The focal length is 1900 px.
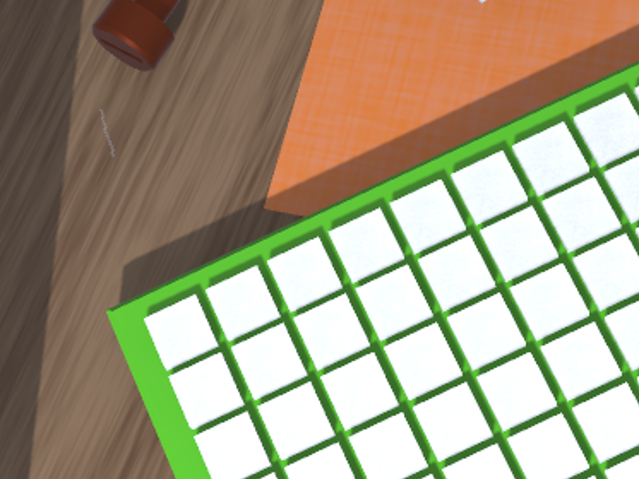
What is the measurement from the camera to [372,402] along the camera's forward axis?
513 millimetres

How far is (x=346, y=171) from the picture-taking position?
21.94 inches

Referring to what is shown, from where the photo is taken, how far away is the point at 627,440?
0.498m

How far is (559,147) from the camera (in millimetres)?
532

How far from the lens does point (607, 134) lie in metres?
0.531

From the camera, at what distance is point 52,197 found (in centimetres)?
57.0

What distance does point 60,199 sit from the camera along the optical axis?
570 millimetres
